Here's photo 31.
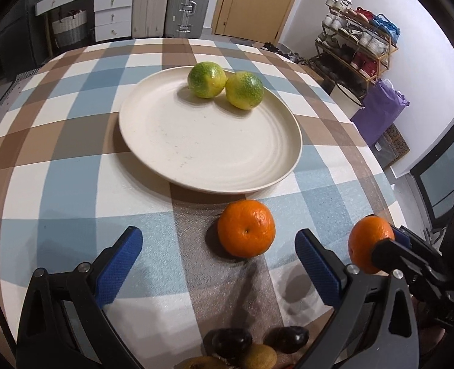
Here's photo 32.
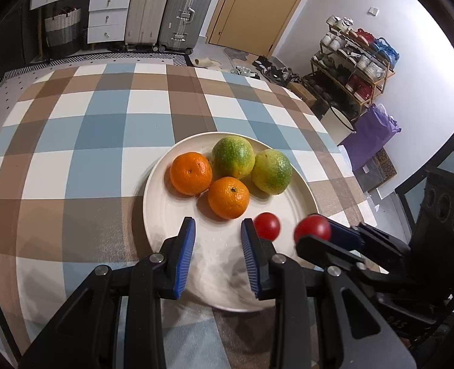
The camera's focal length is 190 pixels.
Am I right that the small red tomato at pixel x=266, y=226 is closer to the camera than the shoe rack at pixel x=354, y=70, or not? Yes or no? Yes.
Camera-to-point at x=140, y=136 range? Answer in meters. 0.212 m.
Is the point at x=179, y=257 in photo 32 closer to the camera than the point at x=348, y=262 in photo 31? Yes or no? Yes.
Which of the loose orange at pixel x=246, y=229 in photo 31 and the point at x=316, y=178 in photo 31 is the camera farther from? The point at x=316, y=178 in photo 31.
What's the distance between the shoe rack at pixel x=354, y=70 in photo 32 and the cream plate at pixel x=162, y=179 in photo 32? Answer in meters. 1.734 m.
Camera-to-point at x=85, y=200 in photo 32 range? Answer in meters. 0.147 m.
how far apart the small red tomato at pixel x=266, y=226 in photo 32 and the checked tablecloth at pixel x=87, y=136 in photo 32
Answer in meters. 0.236 m.
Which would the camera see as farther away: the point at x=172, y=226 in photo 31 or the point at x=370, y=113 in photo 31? The point at x=370, y=113 in photo 31.
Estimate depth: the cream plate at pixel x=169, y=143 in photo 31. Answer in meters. 0.174 m.
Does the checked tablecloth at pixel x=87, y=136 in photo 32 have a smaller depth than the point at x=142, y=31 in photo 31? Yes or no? Yes.
